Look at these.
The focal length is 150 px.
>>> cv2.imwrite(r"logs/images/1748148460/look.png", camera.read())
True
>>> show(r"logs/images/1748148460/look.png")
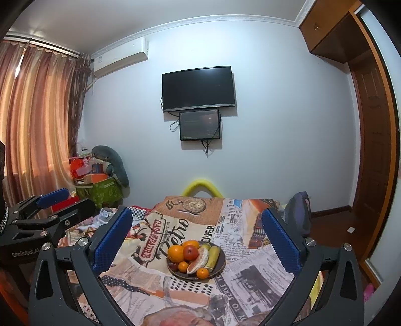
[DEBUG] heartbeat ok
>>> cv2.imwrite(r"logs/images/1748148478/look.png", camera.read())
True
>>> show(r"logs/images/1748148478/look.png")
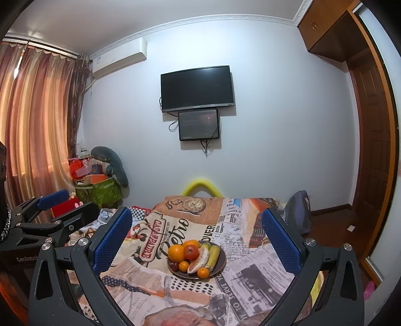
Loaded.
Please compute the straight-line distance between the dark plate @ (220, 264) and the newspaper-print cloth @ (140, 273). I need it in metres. 0.26 meters
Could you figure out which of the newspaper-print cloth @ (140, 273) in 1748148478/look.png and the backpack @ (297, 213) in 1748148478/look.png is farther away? The backpack
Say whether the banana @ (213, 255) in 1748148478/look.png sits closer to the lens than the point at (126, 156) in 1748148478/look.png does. Yes
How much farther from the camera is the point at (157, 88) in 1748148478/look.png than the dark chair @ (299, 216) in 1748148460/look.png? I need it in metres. 0.33 meters
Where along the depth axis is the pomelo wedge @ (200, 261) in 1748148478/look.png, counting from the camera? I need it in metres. 0.40 meters
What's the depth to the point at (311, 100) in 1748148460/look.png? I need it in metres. 1.25 meters
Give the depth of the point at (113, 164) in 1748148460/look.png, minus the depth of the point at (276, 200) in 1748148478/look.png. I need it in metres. 0.77 meters
